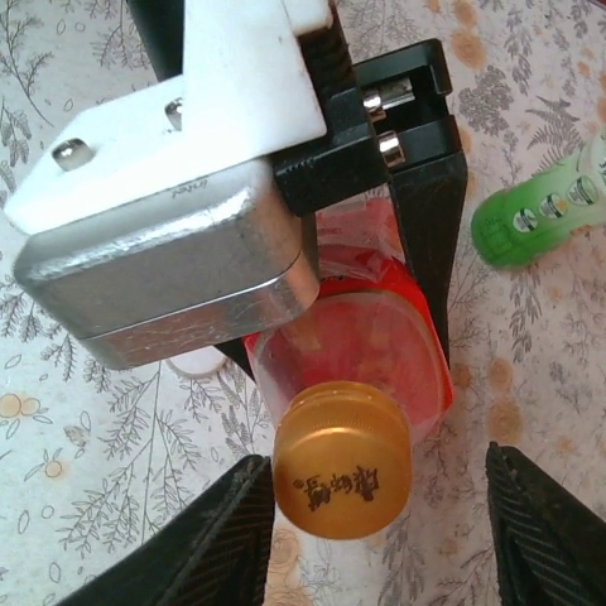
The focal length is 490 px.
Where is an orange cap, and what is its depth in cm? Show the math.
Position in the image: (340, 461)
Opposite edges: (342, 381), (342, 539)
Size in pixels = 539 - 381 = 158 px
Real size ~ 3.3 cm
Distance = focal length * real size / size in pixels = 490 * 3.3 / 158 = 10.2 cm
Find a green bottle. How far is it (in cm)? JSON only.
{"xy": [596, 183], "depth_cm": 30.9}
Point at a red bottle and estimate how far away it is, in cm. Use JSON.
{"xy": [356, 341], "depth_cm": 13.1}
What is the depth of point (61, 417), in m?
0.277
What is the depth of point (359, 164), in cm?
7.3
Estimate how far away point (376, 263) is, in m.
0.153
